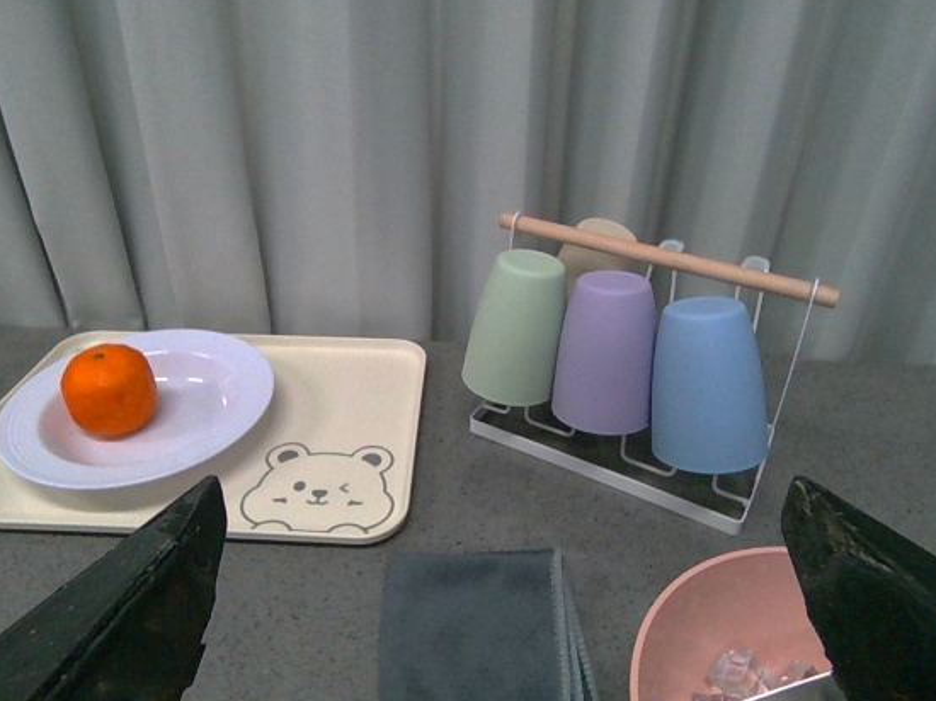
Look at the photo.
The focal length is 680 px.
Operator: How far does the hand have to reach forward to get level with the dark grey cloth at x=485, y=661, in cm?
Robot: 17.5
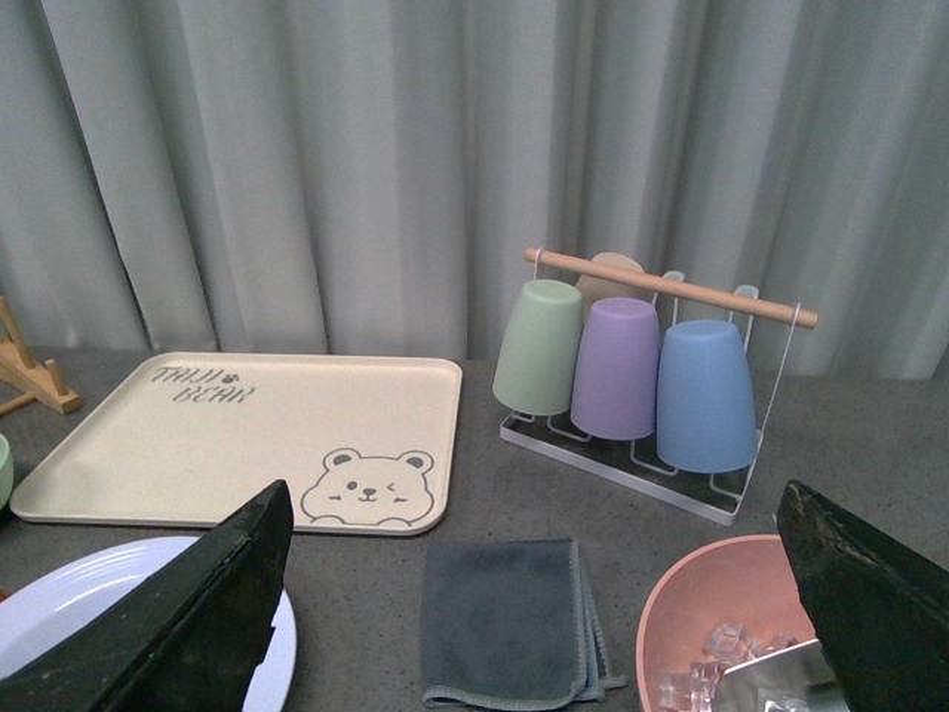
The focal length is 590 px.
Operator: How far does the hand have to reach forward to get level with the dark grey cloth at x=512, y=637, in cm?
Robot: 17.7
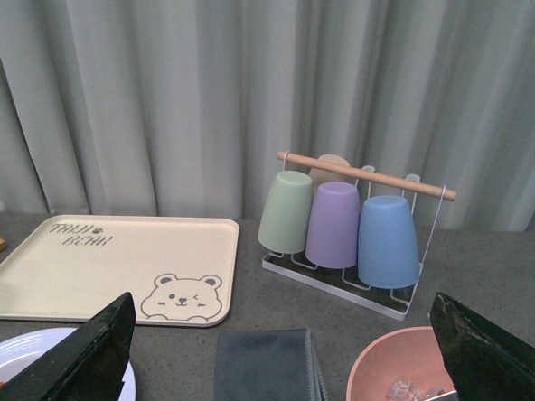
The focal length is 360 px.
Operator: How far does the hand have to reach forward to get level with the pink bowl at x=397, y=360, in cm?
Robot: 17.1
